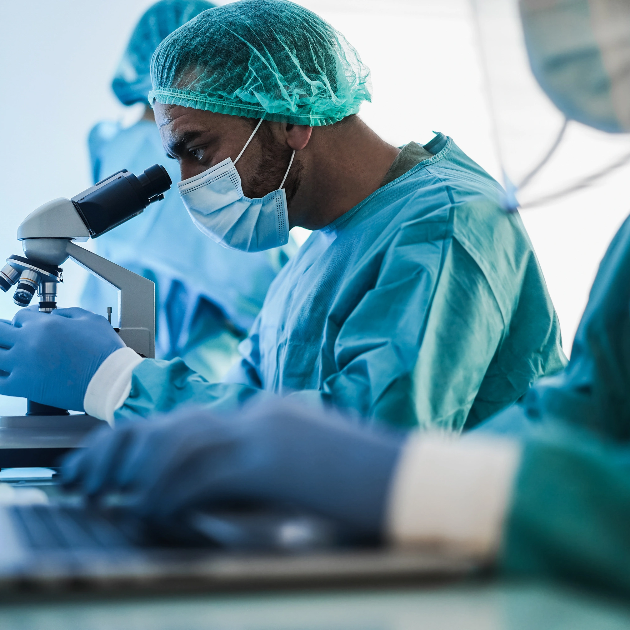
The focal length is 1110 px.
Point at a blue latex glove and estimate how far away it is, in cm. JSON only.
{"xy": [242, 465], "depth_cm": 63.1}
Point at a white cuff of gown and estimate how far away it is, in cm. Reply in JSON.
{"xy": [452, 494], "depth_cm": 62.6}
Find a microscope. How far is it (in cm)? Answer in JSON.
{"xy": [43, 281], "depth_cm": 132.3}
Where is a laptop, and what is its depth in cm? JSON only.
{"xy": [151, 566], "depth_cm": 58.2}
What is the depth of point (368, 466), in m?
0.638
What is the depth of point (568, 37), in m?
0.848
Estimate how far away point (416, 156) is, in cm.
145.2
